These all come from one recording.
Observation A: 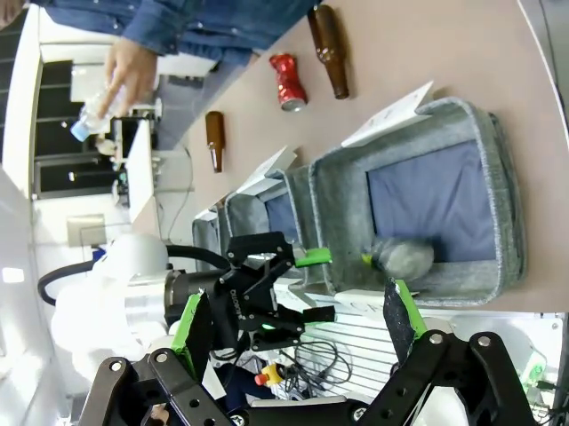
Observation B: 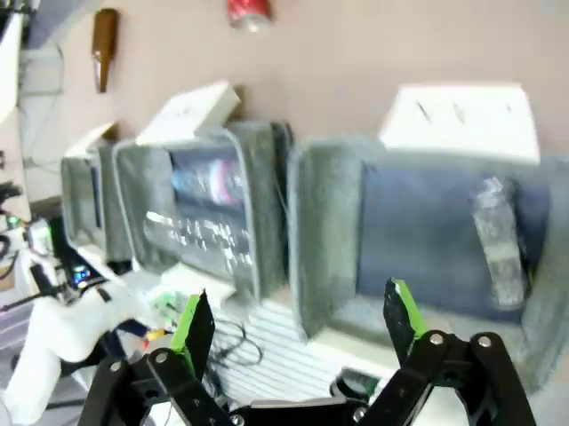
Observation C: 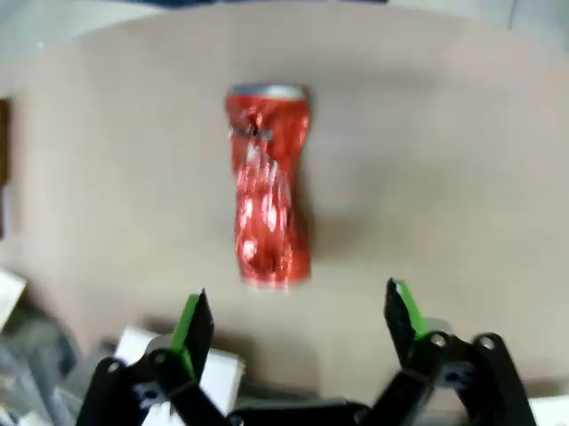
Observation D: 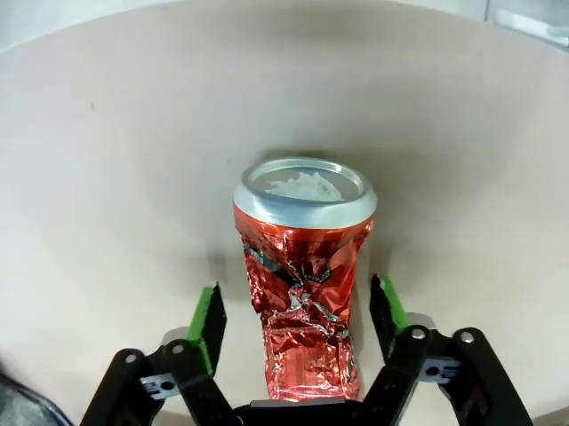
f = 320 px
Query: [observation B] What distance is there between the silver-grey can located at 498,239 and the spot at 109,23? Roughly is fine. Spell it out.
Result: seventy-three centimetres
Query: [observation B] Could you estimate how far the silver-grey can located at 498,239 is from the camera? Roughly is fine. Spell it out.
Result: twenty-four centimetres
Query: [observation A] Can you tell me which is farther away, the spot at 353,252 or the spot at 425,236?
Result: the spot at 353,252
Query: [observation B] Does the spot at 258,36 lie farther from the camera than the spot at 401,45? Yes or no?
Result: yes
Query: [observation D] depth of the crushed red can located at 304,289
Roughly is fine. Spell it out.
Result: eleven centimetres
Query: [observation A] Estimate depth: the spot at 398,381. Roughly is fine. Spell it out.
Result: eight centimetres
